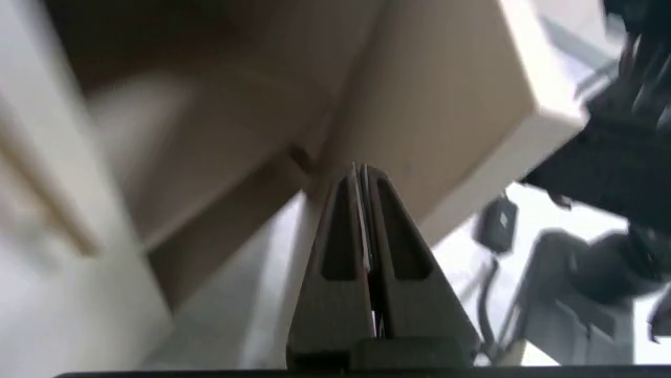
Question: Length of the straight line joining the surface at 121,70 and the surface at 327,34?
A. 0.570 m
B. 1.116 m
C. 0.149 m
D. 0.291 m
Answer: D

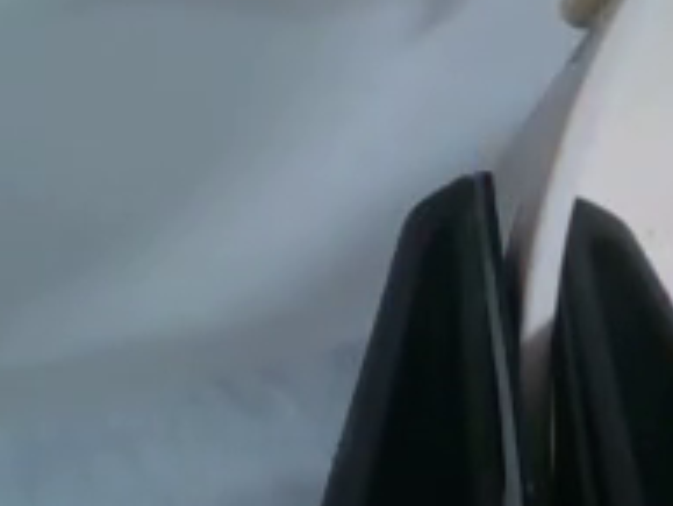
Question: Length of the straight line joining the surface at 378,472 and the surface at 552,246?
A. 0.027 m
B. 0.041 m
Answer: A

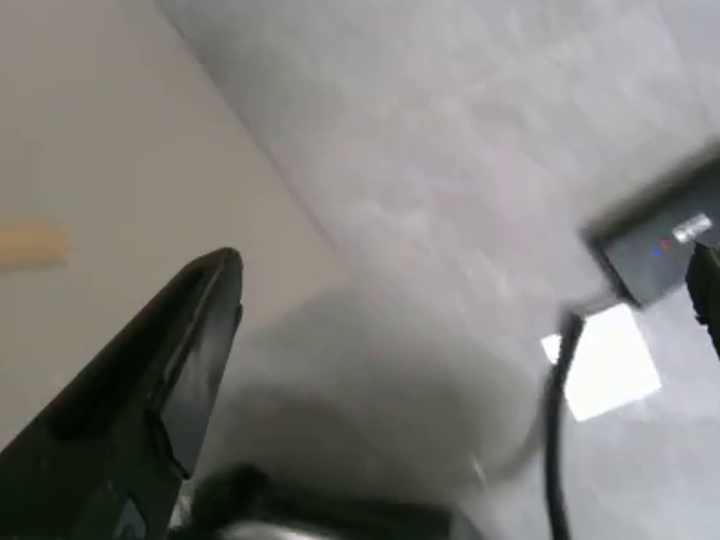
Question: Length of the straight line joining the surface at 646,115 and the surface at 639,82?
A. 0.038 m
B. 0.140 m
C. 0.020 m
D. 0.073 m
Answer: A

